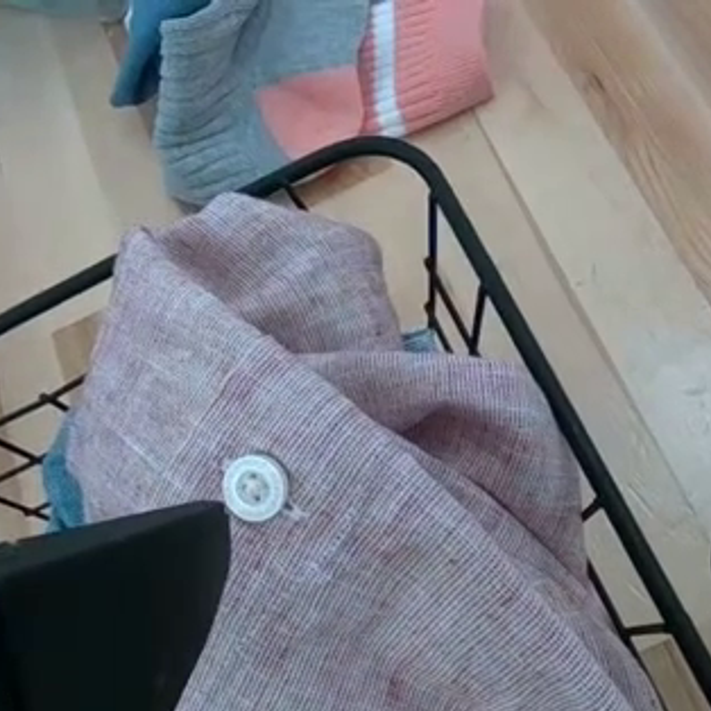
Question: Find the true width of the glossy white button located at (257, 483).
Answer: around 1.3 centimeters

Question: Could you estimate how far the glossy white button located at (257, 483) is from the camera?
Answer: around 14.3 centimeters

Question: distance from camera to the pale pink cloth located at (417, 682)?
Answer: around 14.9 centimeters

